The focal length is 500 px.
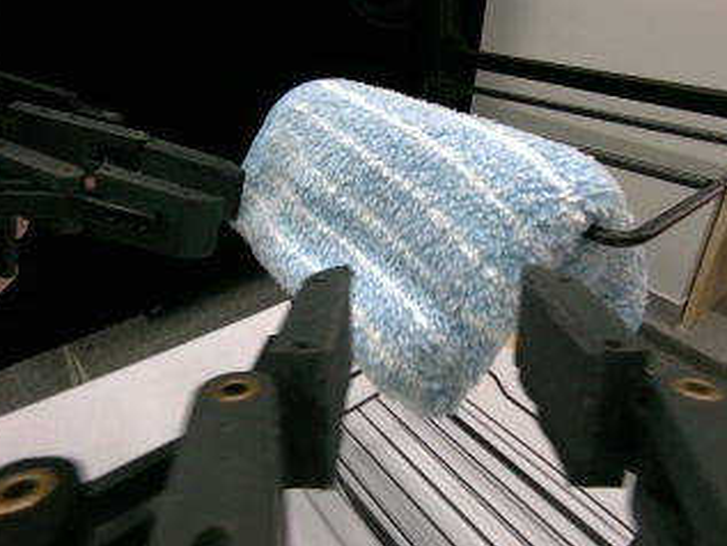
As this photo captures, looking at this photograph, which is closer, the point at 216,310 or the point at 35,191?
the point at 35,191

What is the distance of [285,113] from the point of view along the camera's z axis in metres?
0.212

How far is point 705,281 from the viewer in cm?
128.5

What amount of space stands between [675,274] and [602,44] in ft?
2.143

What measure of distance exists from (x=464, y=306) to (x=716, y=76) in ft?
4.220

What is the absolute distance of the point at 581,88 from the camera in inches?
41.51

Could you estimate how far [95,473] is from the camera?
0.389m

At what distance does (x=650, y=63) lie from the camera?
117.4 centimetres

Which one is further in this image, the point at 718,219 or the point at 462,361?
the point at 718,219

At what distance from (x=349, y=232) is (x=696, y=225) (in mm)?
1378

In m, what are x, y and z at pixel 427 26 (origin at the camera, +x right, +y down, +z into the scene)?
(0.174, -0.662, 1.324)

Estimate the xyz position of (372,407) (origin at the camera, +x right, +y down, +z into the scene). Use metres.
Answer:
(0.008, 0.115, 0.426)

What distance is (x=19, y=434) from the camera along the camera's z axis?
42.6cm

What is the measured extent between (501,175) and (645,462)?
103 millimetres

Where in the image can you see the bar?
(666,221)

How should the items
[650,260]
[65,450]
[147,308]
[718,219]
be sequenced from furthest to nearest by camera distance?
[147,308] > [650,260] > [718,219] > [65,450]

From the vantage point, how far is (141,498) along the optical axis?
64 mm

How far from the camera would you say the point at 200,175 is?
8.16 inches

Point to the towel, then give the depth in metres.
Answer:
(423, 228), 0.164 metres
